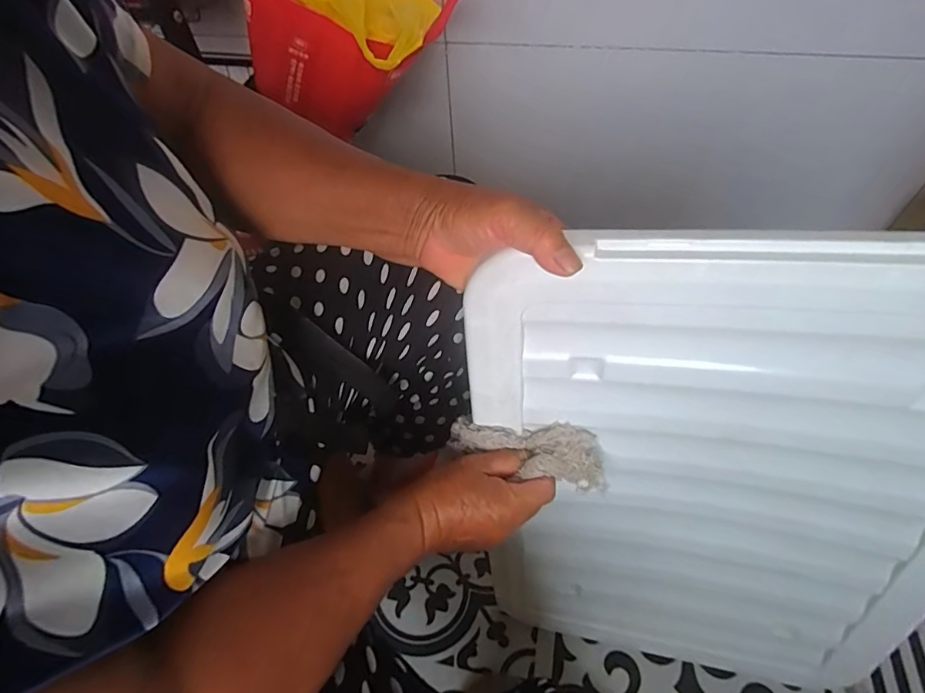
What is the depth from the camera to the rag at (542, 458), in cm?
42.7
